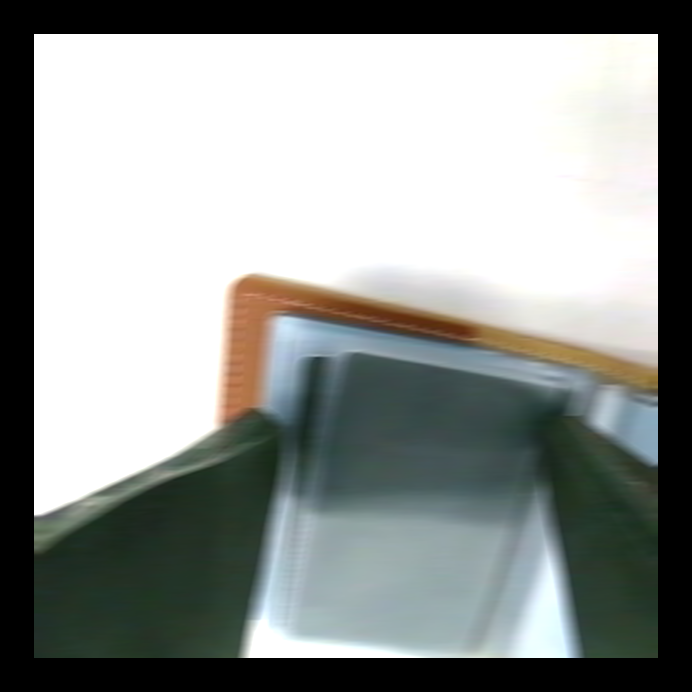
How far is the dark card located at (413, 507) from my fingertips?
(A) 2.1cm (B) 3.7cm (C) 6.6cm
A
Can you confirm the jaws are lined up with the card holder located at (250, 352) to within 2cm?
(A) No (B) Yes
A
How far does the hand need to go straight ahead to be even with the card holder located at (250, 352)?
1.6cm
